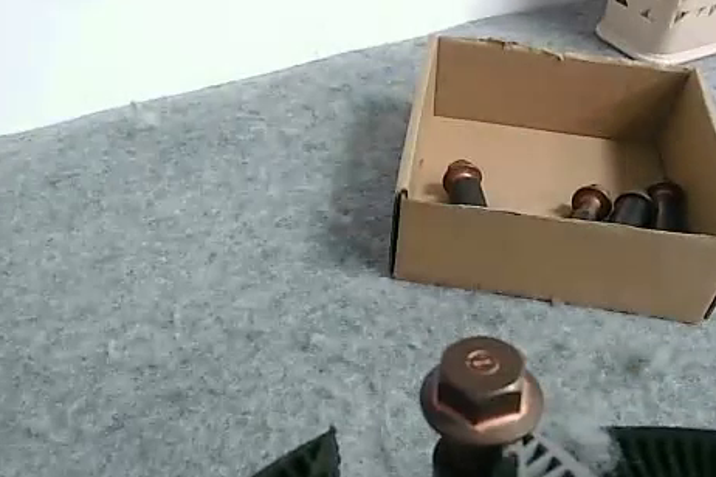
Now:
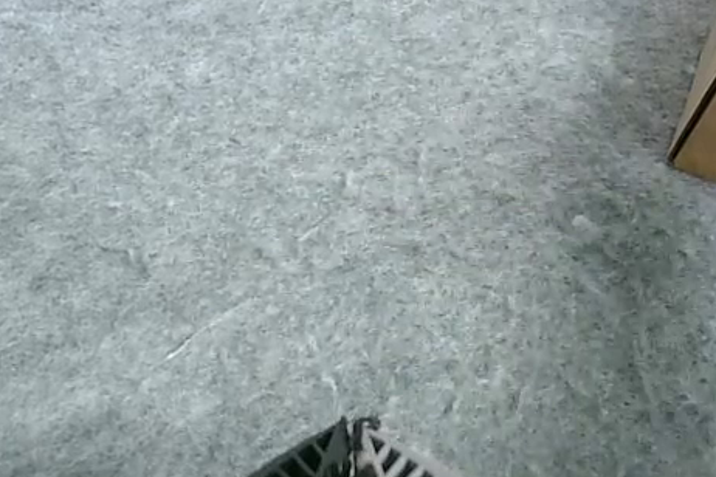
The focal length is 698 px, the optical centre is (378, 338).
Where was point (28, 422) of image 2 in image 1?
out of view
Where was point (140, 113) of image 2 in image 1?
out of view
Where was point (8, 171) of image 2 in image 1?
out of view
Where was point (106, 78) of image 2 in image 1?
out of view
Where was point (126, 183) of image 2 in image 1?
out of view
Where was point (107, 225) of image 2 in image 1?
out of view
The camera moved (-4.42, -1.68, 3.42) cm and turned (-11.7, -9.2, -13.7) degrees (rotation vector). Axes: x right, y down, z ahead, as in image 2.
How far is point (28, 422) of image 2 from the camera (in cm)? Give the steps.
Match in image 1: out of view, so can't triangulate
Depth by eye ≈ 21.3 cm
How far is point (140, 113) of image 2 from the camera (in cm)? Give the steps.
Match in image 1: out of view, so can't triangulate
Depth by eye ≈ 27.8 cm
